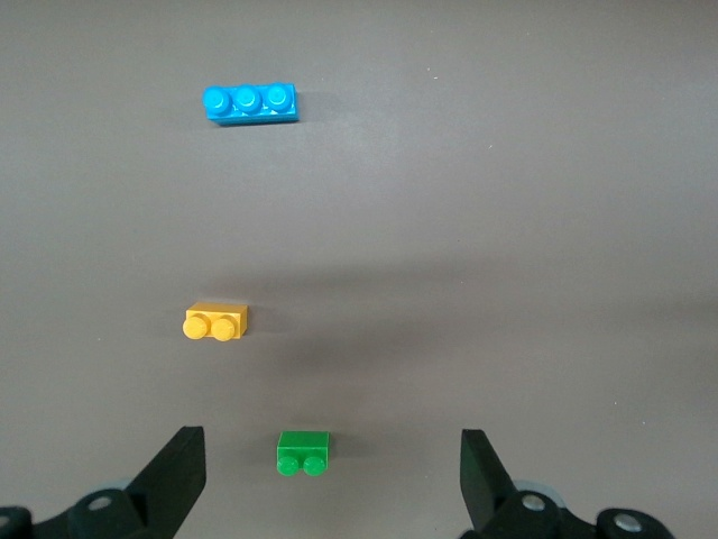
[request] Is the green brick near 303,449 too wide for gripper fingers that max out at 3 cm?
[1] No
[2] Yes
[reply] [2]
[request] Move the block near 248,103, not the camera: which way, horizontally, gets it centred in the image?
[1] left
[2] right
[reply] [2]
[request] As seen in the frame, should the green brick near 303,449 be carried up or down to reach the block near 248,103?
[1] down
[2] up
[reply] [2]
